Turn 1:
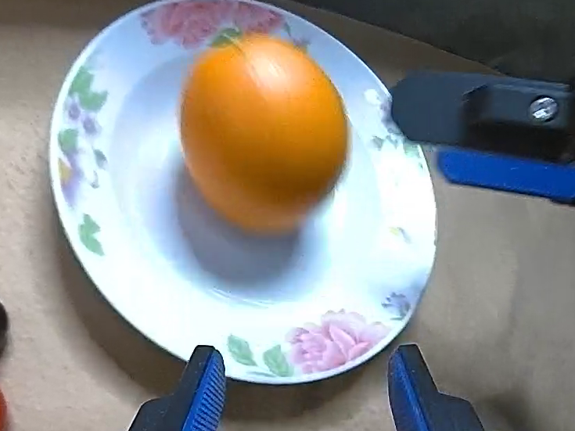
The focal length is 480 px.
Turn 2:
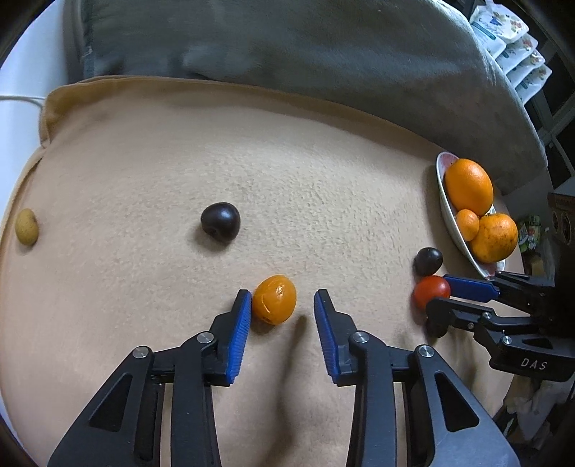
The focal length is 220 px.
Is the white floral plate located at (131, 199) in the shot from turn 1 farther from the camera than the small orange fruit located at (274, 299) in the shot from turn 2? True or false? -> true
